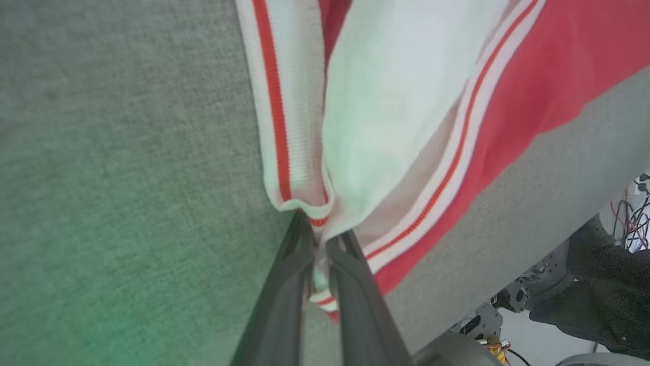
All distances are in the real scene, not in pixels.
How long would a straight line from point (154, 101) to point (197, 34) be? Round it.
2 cm
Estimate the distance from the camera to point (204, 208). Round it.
7 cm
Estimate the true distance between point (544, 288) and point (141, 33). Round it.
93 cm
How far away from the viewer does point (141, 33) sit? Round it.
6 cm
